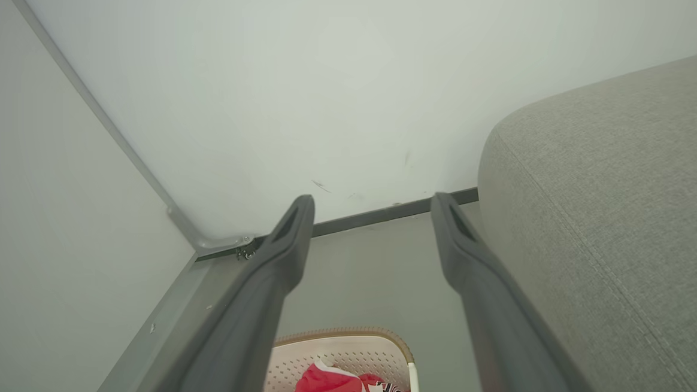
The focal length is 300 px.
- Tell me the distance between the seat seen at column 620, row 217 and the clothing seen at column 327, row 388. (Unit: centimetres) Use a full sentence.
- Going straight from the seat seen at column 620, row 217 to the clothing seen at column 327, row 388 covers 45.9 centimetres.
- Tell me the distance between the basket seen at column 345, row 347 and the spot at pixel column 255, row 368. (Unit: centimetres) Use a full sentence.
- Going straight from the basket seen at column 345, row 347 to the spot at pixel column 255, row 368 covers 48.0 centimetres.
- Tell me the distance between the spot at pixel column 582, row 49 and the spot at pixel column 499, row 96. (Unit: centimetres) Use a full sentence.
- Going straight from the spot at pixel column 582, row 49 to the spot at pixel column 499, row 96 covers 18.0 centimetres.
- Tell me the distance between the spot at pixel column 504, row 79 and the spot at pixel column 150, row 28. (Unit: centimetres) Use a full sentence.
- Going straight from the spot at pixel column 504, row 79 to the spot at pixel column 150, row 28 covers 82.8 centimetres.
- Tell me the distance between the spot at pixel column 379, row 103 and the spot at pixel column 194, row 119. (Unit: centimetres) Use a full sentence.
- Going straight from the spot at pixel column 379, row 103 to the spot at pixel column 194, row 119 covers 50.3 centimetres.
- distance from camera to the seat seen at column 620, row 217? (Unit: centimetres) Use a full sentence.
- The distance between the lens and the seat seen at column 620, row 217 is 23.7 centimetres.
